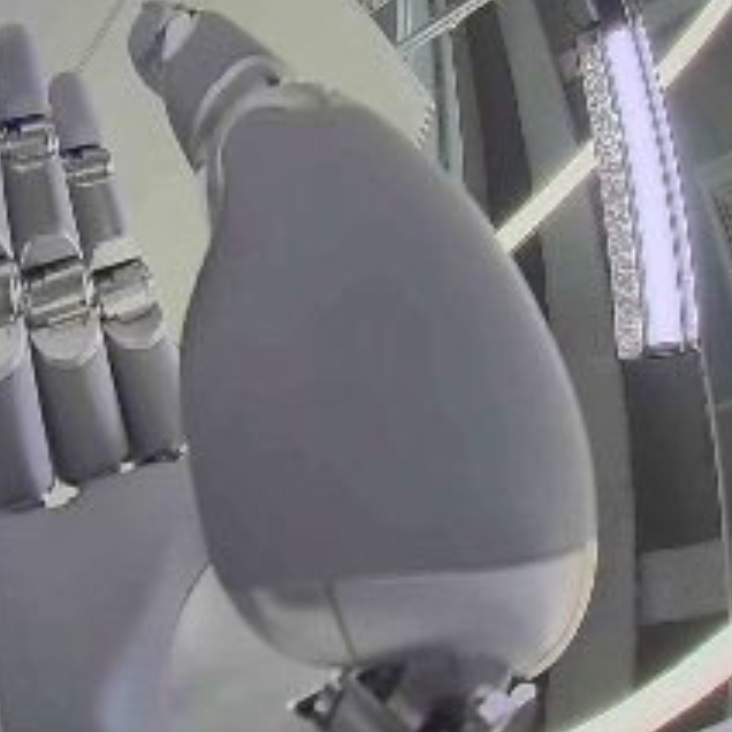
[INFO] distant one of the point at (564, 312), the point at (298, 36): The point at (564, 312).
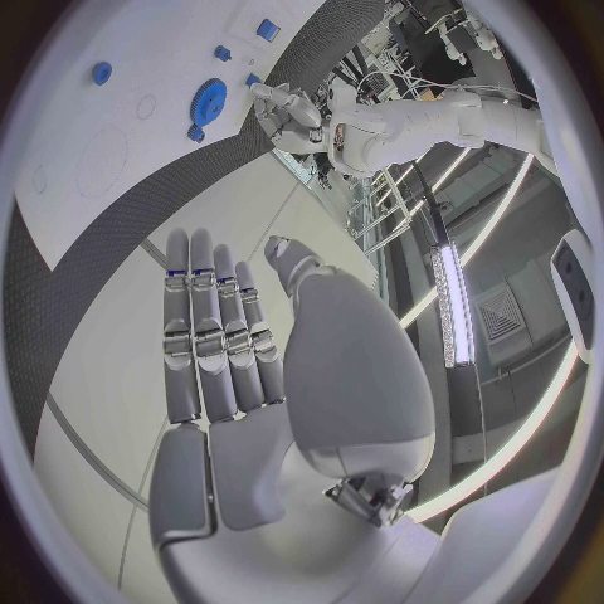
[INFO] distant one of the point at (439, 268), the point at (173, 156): The point at (439, 268).
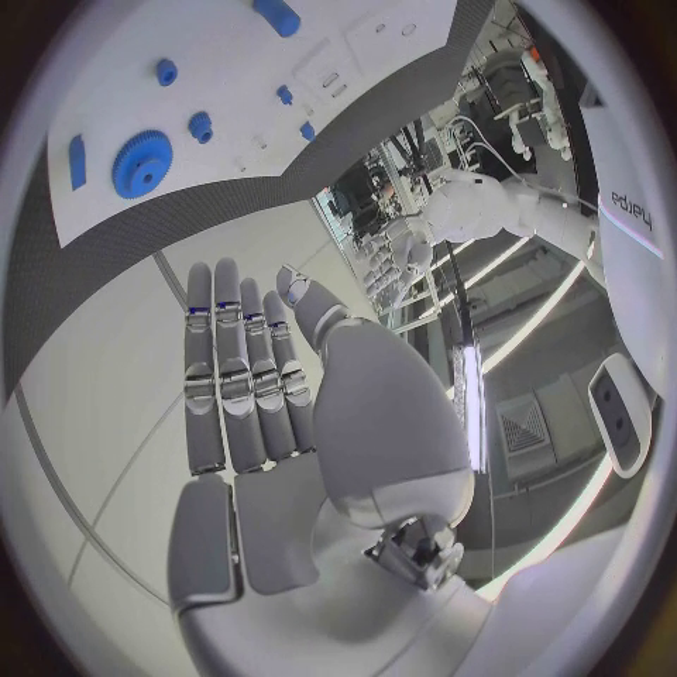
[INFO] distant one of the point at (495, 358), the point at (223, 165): The point at (495, 358).
